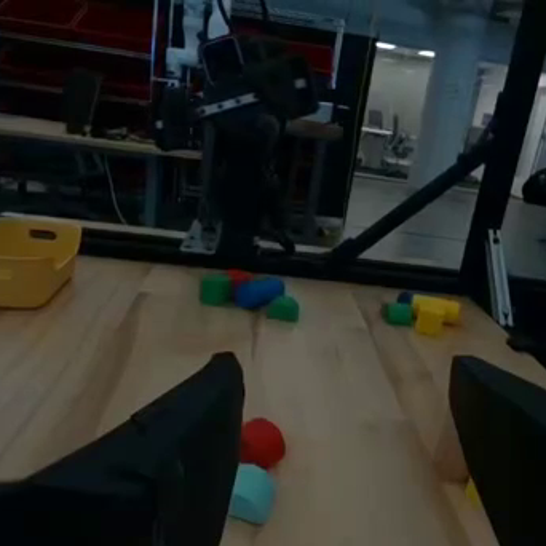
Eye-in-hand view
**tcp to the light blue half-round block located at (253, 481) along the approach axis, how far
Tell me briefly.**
16.7 centimeters from the fingertips.

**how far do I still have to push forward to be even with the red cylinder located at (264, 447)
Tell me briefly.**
Looks like 20.7 centimeters.

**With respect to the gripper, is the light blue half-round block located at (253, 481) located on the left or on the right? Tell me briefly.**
Left, as far as I can tell.

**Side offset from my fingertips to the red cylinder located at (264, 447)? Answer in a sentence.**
I'd say 4.2 centimeters left.

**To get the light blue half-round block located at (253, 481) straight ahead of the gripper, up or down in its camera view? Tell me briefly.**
Down, in the image.

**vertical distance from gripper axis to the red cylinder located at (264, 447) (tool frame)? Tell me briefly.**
17.0 centimeters down in the wrist view.

